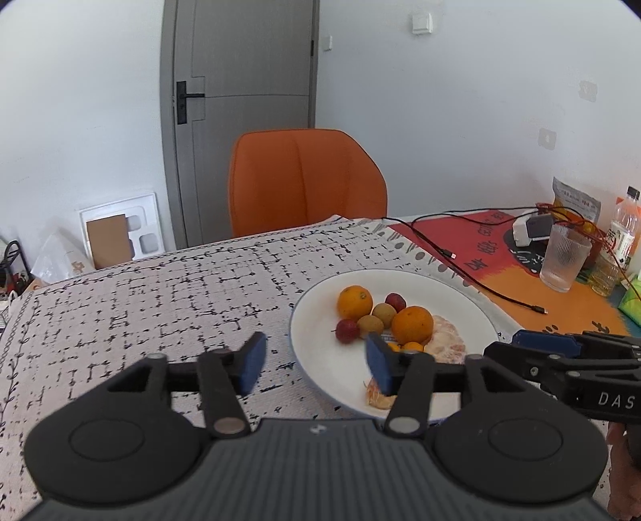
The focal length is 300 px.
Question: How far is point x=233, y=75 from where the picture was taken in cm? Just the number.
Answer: 130.3

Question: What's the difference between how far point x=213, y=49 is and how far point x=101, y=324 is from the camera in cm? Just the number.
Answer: 88.6

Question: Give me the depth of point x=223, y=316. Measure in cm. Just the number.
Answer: 32.2

